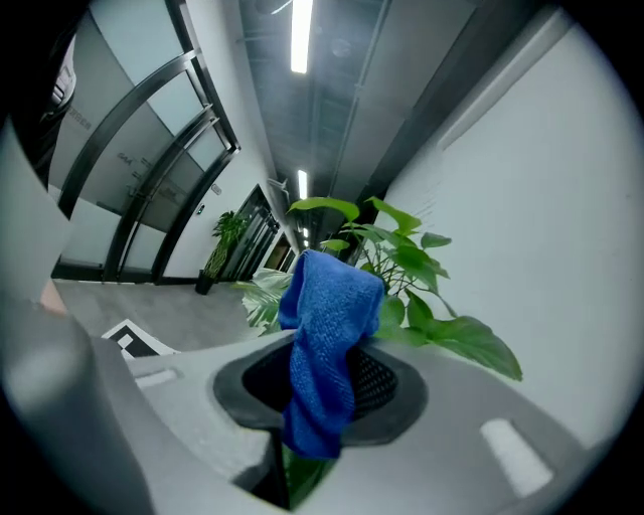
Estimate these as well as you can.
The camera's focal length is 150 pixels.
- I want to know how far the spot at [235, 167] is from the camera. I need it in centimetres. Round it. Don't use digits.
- two hundred thirty-five centimetres
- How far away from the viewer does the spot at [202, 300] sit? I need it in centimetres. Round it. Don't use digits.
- two hundred thirty-seven centimetres
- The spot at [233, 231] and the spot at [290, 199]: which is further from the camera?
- the spot at [290, 199]
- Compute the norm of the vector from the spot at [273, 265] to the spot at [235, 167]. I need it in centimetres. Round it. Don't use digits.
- three hundred twenty-nine centimetres
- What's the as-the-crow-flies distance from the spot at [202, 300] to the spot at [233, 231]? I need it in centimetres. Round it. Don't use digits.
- one hundred forty-four centimetres
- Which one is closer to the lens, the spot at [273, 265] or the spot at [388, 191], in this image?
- the spot at [388, 191]
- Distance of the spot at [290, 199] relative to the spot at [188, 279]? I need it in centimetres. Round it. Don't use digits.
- three hundred fifty-one centimetres
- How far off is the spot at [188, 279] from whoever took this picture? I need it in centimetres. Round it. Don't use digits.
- two hundred thirty-eight centimetres
